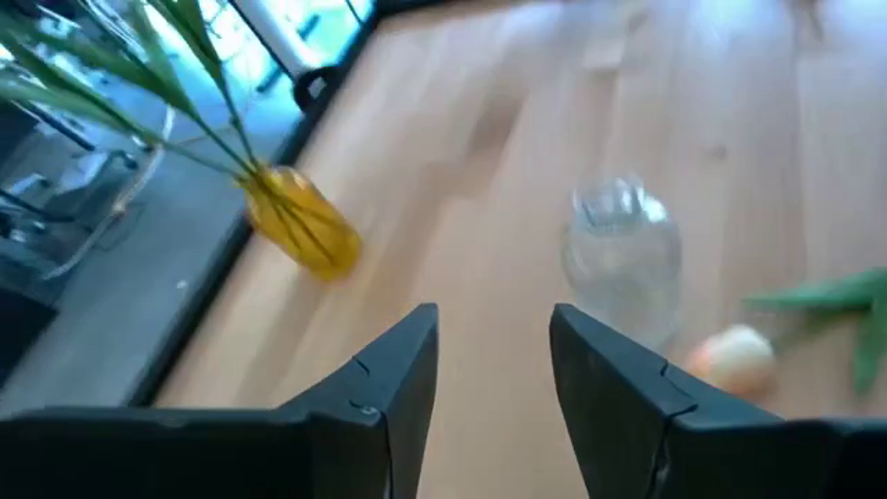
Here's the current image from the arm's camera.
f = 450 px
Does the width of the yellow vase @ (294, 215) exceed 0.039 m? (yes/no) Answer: yes
